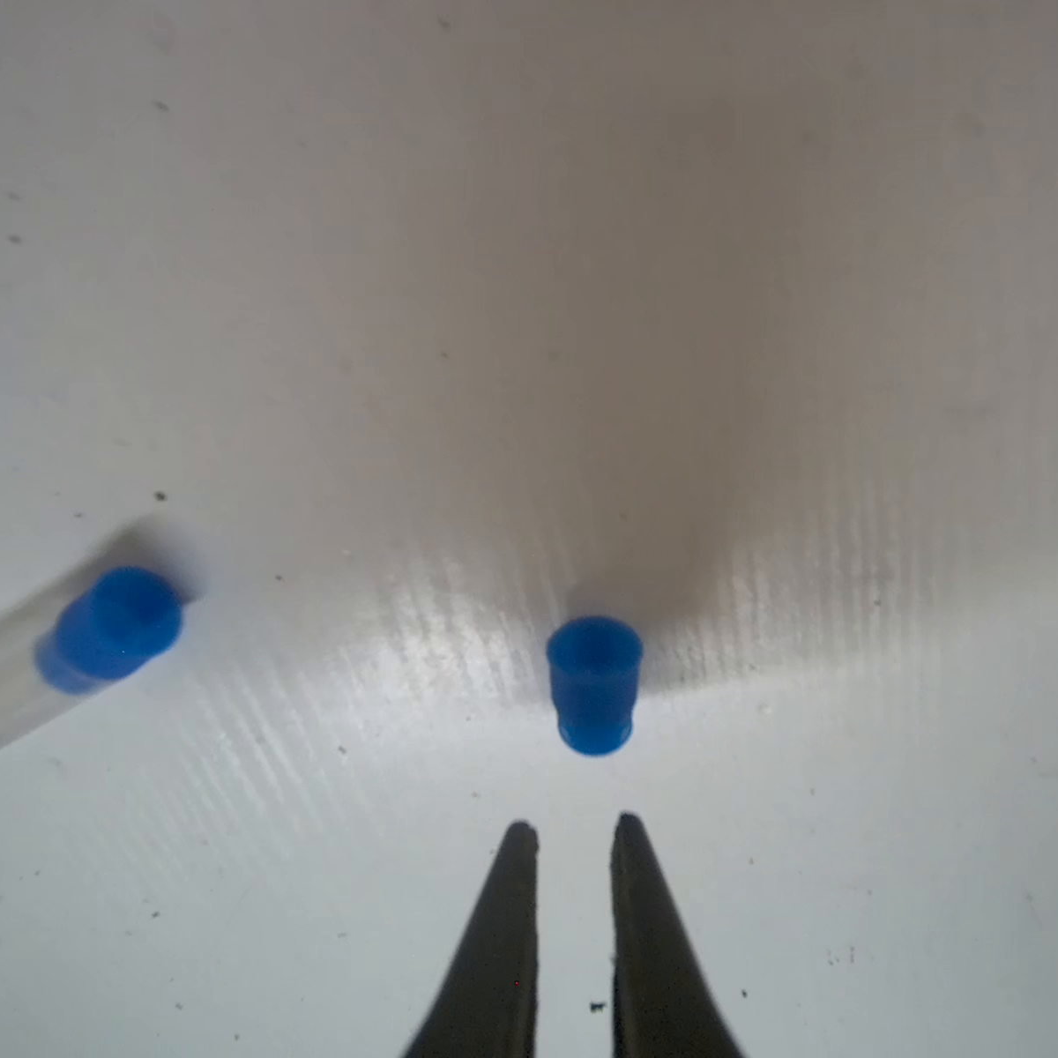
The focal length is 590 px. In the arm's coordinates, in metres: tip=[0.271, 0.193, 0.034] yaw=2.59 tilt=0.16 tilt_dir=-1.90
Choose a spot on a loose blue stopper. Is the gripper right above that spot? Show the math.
Loose blue stopper: at (594, 682)
Where the gripper would land: (570, 757)
Gap right in the image ≈ 0.004 m
Gap up in the image ≈ 0.018 m
Image right, in the arm's axes = (cos(yaw), sin(yaw)) = (cos(2.59), sin(2.59)) = (-0.852, 0.524)
Image up, in the arm's axes = (-sin(yaw), cos(yaw)) = (-0.524, -0.852)
Move = gap right × image right + gap up × image up = 0.004 × (-0.852, 0.524) + 0.018 × (-0.524, -0.852) = (-0.013, -0.013) m
Goal = tip + move = (0.271, 0.193) + (-0.013, -0.013) = (0.258, 0.180) m
Length of the move = √((-0.013)² + (-0.013)²) = 0.018 m
Lined up (within 0.02 m)? 0.018 < 0.02, so yes
